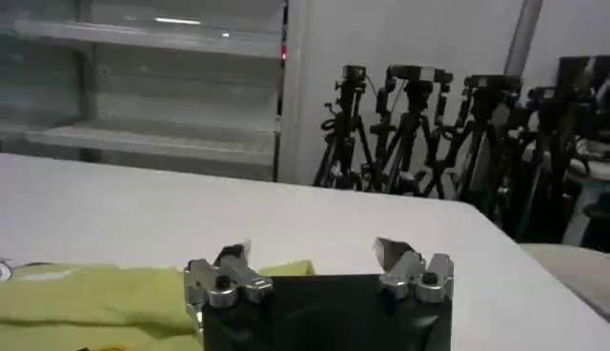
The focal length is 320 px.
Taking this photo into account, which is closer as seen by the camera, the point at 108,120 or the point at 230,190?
the point at 230,190

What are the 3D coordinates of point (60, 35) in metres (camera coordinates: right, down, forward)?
(-0.811, -0.475, 1.019)

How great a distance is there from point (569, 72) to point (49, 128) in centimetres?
228.2

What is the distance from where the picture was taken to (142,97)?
143.5cm

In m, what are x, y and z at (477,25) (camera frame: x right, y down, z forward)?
(0.802, -0.743, 1.490)

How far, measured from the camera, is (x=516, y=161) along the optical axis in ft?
4.021

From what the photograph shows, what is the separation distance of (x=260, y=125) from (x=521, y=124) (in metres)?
1.067

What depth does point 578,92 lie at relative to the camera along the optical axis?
3.609 ft

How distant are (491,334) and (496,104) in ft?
3.653

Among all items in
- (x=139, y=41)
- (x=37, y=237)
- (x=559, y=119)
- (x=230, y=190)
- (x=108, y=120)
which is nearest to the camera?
(x=37, y=237)

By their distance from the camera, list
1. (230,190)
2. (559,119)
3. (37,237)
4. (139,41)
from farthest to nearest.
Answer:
(559,119) > (139,41) > (230,190) > (37,237)

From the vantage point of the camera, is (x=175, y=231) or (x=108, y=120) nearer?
(x=175, y=231)

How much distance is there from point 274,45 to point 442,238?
2.715 feet

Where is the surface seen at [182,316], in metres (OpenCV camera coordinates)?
(-0.116, 0.124, 0.289)

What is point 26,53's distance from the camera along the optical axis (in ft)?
3.703

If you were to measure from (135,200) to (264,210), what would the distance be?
0.702 ft

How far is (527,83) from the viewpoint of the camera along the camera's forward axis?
5.169 feet

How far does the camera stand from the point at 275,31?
1.371m

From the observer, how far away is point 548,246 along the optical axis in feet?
2.422

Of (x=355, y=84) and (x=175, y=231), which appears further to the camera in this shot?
(x=355, y=84)

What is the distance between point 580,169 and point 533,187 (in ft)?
0.529

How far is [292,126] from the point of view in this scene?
1514 millimetres

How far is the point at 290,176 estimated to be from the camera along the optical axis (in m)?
1.616
